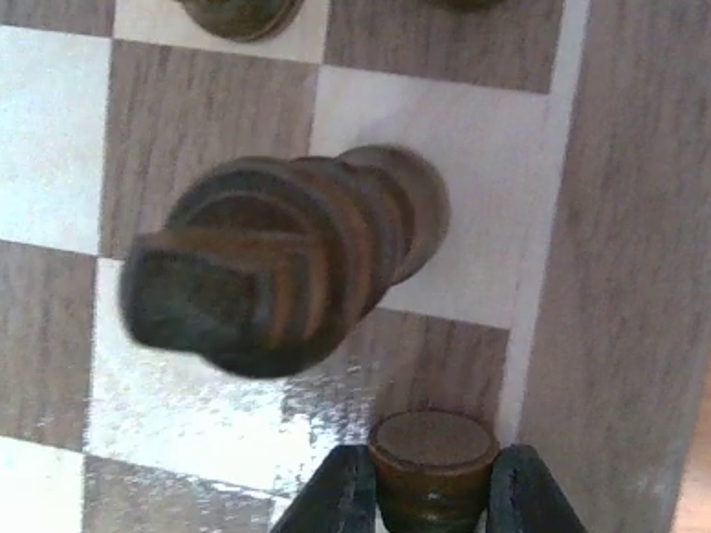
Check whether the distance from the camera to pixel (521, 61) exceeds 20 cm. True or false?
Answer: False
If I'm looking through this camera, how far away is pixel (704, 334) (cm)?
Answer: The camera sees pixel (704, 334) at a depth of 8.8 cm.
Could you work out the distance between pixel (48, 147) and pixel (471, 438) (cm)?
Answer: The vector from pixel (48, 147) to pixel (471, 438) has a length of 7.1 cm.
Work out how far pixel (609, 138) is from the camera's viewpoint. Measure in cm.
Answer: Judging by eye, pixel (609, 138) is 8.6 cm from the camera.
